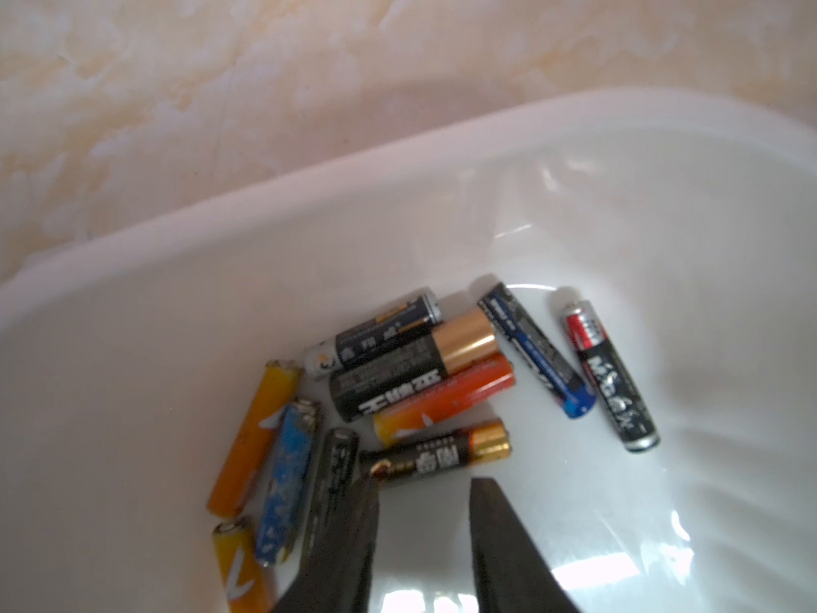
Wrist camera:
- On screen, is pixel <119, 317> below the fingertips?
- no
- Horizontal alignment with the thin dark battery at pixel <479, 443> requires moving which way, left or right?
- right
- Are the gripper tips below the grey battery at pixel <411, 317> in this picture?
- yes
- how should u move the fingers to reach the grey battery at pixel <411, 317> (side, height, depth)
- left 0.2 cm, up 4.0 cm and forward 2.4 cm
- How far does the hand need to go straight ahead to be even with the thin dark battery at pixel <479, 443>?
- 0.7 cm
